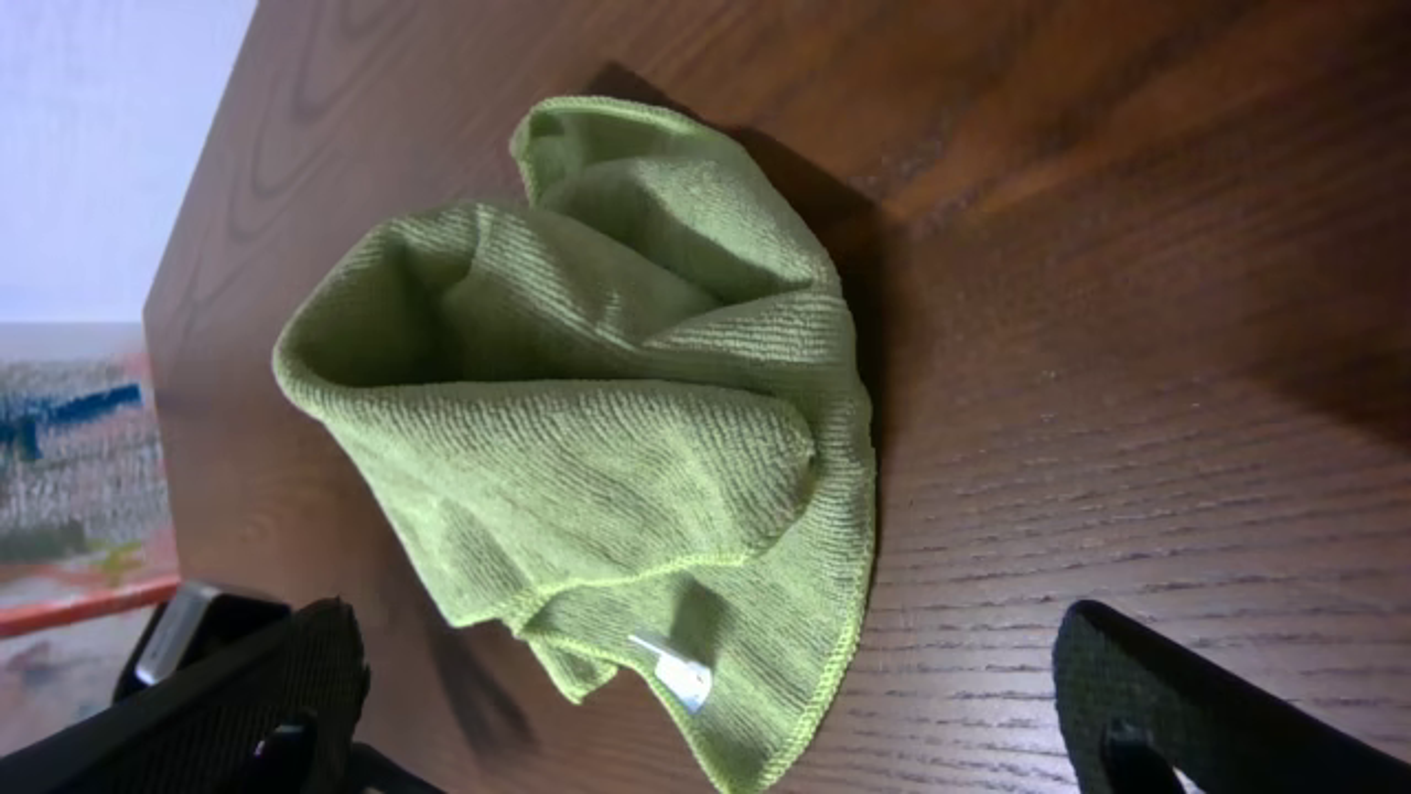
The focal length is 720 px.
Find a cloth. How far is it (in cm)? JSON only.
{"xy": [565, 360], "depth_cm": 17.7}
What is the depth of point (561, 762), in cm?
29.4
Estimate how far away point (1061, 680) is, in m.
0.094
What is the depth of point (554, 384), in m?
0.165
